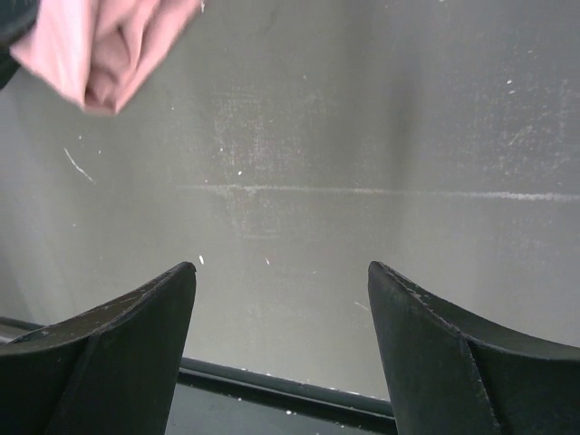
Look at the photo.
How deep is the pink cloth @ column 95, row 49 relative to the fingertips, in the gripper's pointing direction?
That'd be 0.142 meters.
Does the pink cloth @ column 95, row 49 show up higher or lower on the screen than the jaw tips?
In the 2D image, the pink cloth @ column 95, row 49 appears higher than the jaw tips.
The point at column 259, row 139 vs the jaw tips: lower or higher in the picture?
The point at column 259, row 139 is higher in the picture.
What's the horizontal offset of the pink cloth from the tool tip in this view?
Something like 0.117 meters to the left.
